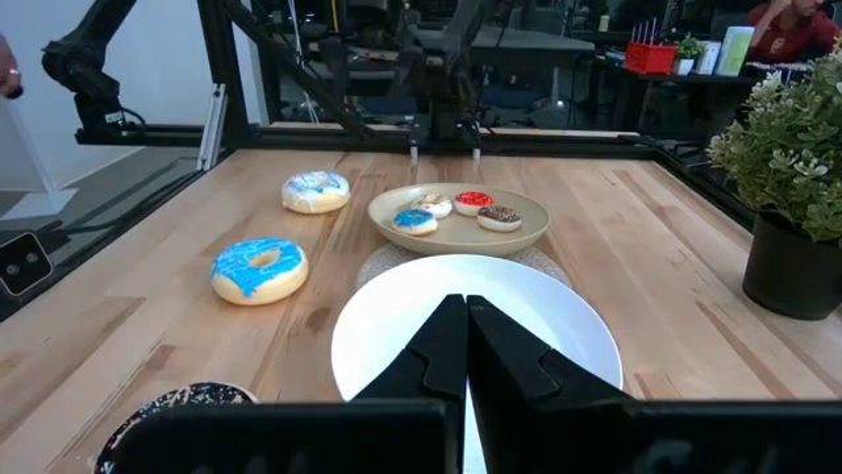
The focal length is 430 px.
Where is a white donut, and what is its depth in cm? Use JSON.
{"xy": [258, 274], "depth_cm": 35.8}
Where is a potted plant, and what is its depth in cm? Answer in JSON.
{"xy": [779, 152], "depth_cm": 31.2}
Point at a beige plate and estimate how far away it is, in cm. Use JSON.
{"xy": [457, 229], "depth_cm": 47.9}
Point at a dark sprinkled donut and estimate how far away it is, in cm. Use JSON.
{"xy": [205, 393], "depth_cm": 24.7}
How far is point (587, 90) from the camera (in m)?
3.089
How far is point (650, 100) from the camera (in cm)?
273.8
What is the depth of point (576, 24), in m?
3.176
